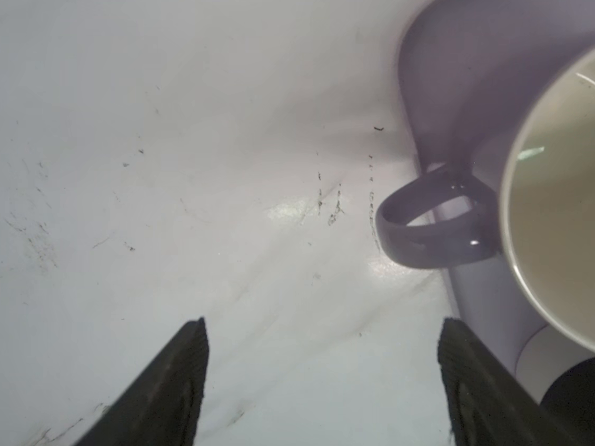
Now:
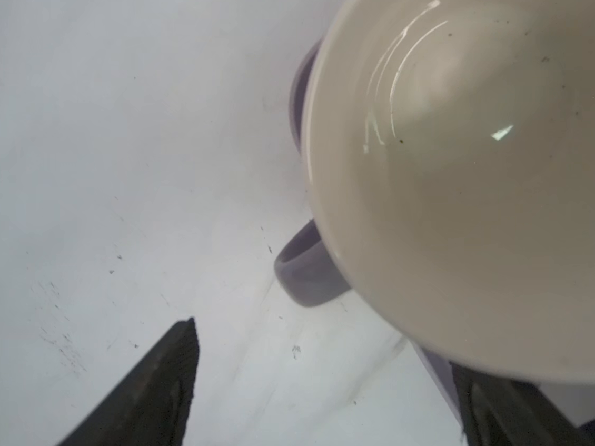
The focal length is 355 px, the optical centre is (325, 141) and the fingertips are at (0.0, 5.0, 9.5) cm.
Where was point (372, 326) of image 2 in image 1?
[400, 266]
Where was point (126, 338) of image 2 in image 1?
[121, 239]
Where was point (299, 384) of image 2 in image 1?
[309, 309]
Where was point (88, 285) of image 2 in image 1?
[88, 175]
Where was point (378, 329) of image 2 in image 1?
[406, 270]
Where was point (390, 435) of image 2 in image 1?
[386, 368]
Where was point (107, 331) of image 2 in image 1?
[98, 228]
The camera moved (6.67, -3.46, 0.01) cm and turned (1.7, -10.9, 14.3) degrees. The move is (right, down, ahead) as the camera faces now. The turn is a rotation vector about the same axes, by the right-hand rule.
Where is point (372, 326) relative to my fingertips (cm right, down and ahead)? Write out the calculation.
In image 1: (400, 266)
Lens distortion: small
Without the rotation = (400, 266) rotated by (-1.7, 10.9, -14.3) degrees = (508, 254)
Shift in x = 508 - 372 = 136 px
Pixels from centre = 508 - 325 = 183 px
Depth = (focal length · move right - pixels from centre · move ahead) / shift = (355 · 6.67 - 183 · 0.01) / 136 = (2367.85 - 1.83) / 136 = 2366.02 / 136 = 17.4 cm
Right of the camera ≈ 2.3 cm
Down from the camera ≈ 8.5 cm
Offset = (right, down, depth) - fingertips = (2.3, 8.5, 17.4) - (0.0, 5.0, 9.5) = (2.3, 3.5, 7.9) cm
Would the fingertips close on that exact spot? no
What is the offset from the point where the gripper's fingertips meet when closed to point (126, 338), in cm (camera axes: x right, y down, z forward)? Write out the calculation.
In image 1: (121, 239)
Lens distortion: small
Without the rotation = (121, 239) rotated by (-1.7, 10.9, -14.3) degrees = (229, 279)
Shift in x = 229 - 126 = 103 px
Pixels from centre = 229 - 325 = -96 px
Depth = (focal length · move right - pixels from centre · move ahead) / shift = (355 · 6.67 - (-96) · 0.01) / 103 = (2367.85 - (-0.96)) / 103 = 2368.81 / 103 = 23.0 cm
Right of the camera ≈ -12.9 cm
Down from the camera ≈ 12.0 cm
Offset = (right, down, depth) - fingertips = (-12.9, 12.0, 23.0) - (0.0, 5.0, 9.5) = (-12.9, 7.0, 13.5) cm
Would the fingertips close on that exact spot? no
